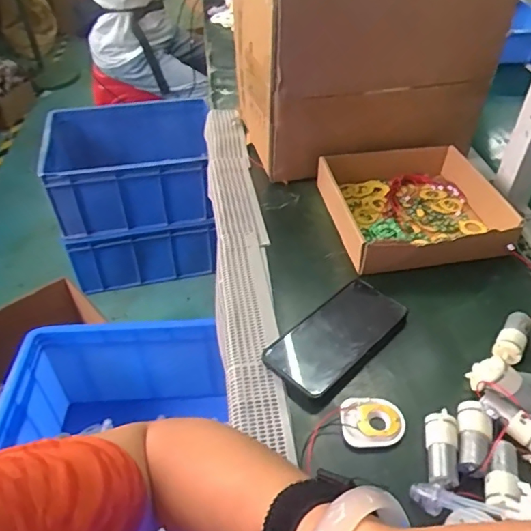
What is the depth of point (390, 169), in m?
0.651
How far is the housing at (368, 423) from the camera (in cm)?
46.0
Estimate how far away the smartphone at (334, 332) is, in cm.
52.7
